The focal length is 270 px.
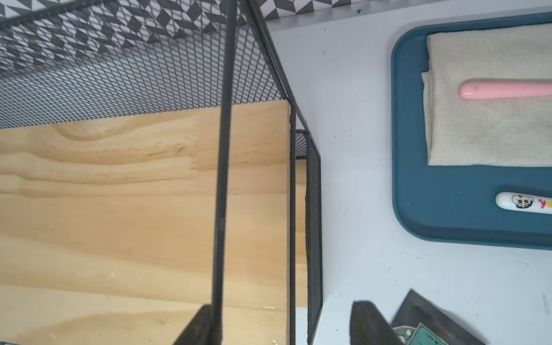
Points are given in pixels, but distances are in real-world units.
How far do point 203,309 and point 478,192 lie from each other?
31.9 cm

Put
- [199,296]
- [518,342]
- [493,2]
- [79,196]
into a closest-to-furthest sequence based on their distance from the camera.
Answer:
[199,296], [79,196], [518,342], [493,2]

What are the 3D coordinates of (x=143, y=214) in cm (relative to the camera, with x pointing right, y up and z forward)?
(-9.0, -2.6, 17.9)

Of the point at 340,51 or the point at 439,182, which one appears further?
the point at 340,51

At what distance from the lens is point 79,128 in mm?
201

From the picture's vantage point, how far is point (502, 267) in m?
0.292

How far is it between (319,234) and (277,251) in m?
0.173

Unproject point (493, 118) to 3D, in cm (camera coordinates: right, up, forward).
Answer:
(23.1, 5.5, 30.3)

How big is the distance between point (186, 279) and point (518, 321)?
1.039 ft

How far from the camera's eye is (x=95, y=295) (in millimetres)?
177

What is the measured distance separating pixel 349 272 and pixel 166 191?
225mm

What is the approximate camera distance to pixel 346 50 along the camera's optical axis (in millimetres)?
355

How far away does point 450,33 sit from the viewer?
0.329 metres

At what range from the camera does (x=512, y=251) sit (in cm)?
29.2

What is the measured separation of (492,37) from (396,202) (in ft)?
0.692

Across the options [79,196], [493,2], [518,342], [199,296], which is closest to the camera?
[199,296]

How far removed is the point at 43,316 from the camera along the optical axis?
0.597ft

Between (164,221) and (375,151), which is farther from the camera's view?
(375,151)

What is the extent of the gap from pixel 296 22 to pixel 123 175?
30.6cm

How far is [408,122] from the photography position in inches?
12.83

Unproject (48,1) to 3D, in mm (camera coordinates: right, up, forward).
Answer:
(-303, 212, 325)

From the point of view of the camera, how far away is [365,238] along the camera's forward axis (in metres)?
0.317

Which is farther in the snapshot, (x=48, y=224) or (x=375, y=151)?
(x=375, y=151)
